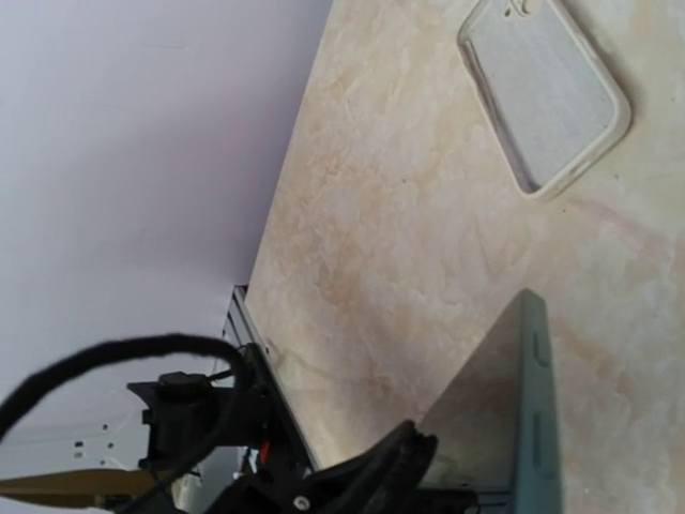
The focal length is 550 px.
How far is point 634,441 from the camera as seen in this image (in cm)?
21.7

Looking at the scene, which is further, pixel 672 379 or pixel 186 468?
pixel 186 468

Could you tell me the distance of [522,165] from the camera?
0.301 m

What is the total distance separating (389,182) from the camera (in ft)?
1.402

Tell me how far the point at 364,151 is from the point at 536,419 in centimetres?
40.6

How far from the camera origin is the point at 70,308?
0.666 metres

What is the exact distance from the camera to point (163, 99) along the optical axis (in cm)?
59.9

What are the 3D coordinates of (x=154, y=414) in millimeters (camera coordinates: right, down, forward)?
(-166, 143, 471)

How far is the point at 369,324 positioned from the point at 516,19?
0.245 metres

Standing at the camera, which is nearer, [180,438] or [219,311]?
[180,438]

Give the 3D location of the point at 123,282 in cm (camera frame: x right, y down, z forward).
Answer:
(-27.7, 3.2, 67.9)

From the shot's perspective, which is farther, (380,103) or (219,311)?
(219,311)

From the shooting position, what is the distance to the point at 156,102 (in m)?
0.598

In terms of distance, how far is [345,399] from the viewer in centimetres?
44.4

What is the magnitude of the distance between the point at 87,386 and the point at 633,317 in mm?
710

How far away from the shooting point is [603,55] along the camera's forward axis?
256 millimetres

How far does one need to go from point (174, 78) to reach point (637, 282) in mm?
533

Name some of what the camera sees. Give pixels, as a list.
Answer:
- clear phone case [546,96]
